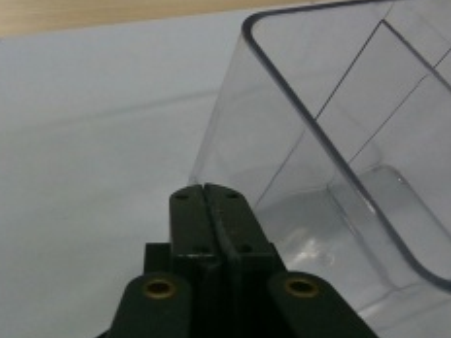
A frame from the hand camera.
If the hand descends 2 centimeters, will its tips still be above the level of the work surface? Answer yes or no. yes
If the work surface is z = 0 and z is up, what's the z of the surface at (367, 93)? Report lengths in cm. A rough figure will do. It's 4 centimeters up.
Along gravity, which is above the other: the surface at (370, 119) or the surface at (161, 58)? The surface at (370, 119) is higher.
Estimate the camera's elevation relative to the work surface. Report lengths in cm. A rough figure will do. It's 15 centimeters up.
